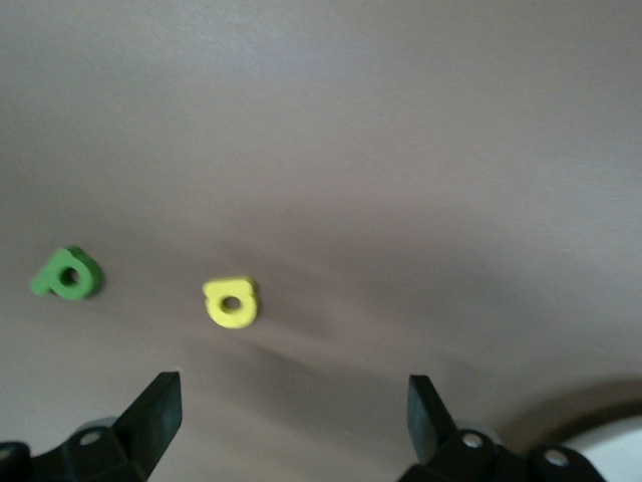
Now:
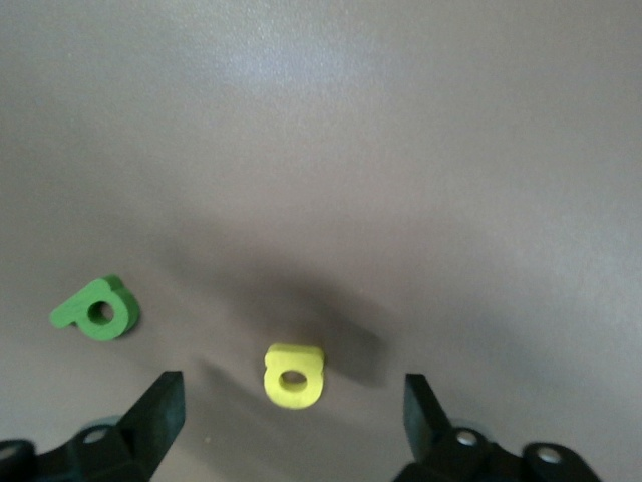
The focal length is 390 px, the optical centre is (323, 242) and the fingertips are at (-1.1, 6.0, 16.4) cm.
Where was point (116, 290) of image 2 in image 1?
[79, 257]
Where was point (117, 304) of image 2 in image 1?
[82, 269]
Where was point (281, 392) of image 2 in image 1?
[223, 315]
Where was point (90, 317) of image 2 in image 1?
[61, 282]
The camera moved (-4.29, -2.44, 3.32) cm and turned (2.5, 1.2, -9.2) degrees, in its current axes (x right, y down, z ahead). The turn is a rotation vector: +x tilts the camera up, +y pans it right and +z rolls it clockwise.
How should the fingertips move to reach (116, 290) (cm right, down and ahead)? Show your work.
Match in image 1: (79, 257)
Lens distortion: small
Without the rotation = (79, 257) rotated by (-2.5, -1.2, 9.2) degrees = (67, 234)
Parallax in y = 234 - 290 = -56 px
Pixels from centre = 234 - 242 = -8 px
Depth = (focal length * move down - pixels from centre * move ahead) / parallax = (390 * (-2.44) - (-8) * 3.32) / (-56) = (-951.6 - (-26.56)) / (-56) = -925.04 / (-56) = 16.5 cm
Right of the camera = (x - centre x) * depth / focal length = (116 - 323) * 16.5 / 390 = -8.8 cm
Down from the camera = (y - centre y) * depth / focal length = (290 - 242) * 16.5 / 390 = 2.0 cm
From the fingertips = (right, down, depth) - fingertips = (-8.8, 2.0, 16.5) - (-1.1, 6.0, 16.4) = (-7.7, -4.0, 0.1) cm
Between the fingers? no
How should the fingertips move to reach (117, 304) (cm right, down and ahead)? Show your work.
Match in image 1: (82, 269)
Lens distortion: small
Without the rotation = (82, 269) rotated by (-2.5, -1.2, 9.2) degrees = (68, 246)
Parallax in y = 246 - 304 = -58 px
Pixels from centre = 246 - 242 = 4 px
Depth = (focal length * move down - pixels from centre * move ahead) / parallax = (390 * (-2.44) - 4 * 3.32) / (-58) = (-951.6 - 13.28) / (-58) = -964.88 / (-58) = 16.6 cm
Right of the camera = (x - centre x) * depth / focal length = (117 - 323) * 16.6 / 390 = -8.8 cm
Down from the camera = (y - centre y) * depth / focal length = (304 - 242) * 16.6 / 390 = 2.6 cm
From the fingertips = (right, down, depth) - fingertips = (-8.8, 2.6, 16.6) - (-1.1, 6.0, 16.4) = (-7.7, -3.4, 0.2) cm
Between the fingers? no
